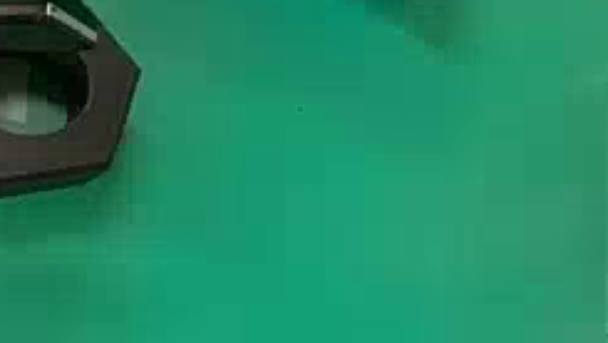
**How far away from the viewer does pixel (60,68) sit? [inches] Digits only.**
10.5

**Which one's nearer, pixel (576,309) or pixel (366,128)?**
pixel (366,128)

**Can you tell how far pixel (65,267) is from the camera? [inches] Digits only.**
10.6

